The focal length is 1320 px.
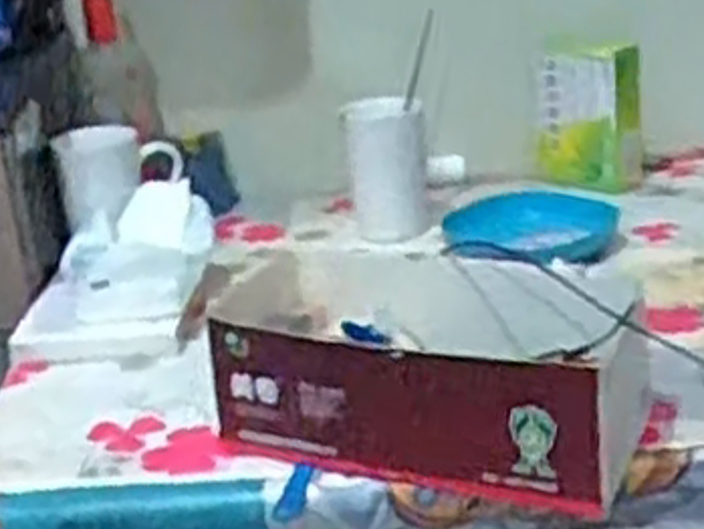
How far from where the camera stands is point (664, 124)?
1.215 m

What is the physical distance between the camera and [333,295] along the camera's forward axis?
886 mm

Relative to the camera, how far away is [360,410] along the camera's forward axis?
77.9 centimetres

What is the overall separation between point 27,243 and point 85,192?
0.119 meters

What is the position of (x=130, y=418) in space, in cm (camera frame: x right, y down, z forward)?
(-14.9, 10.4, 88.9)

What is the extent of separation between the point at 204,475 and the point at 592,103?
1.827ft

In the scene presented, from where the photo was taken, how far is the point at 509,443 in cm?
74.9

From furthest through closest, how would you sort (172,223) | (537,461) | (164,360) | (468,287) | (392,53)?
1. (392,53)
2. (172,223)
3. (164,360)
4. (468,287)
5. (537,461)

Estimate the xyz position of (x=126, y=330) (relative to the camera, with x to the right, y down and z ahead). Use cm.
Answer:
(-16.9, 4.9, 98.4)

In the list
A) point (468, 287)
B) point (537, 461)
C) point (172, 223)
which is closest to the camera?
point (537, 461)

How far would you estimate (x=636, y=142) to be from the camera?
4.050 feet

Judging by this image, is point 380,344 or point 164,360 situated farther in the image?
point 164,360

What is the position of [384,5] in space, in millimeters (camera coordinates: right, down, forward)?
(28, -225, 1139)

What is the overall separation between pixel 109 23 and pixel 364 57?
0.775ft

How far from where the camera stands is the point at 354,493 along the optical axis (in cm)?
78.7

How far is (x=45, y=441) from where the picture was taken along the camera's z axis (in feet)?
2.831

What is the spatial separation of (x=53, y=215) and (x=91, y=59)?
0.477 feet

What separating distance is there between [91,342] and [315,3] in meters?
0.403

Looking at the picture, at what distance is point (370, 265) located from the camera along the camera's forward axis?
2.837 ft

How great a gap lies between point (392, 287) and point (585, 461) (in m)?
0.188

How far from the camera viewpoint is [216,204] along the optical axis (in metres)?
1.211

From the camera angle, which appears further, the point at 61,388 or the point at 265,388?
the point at 61,388
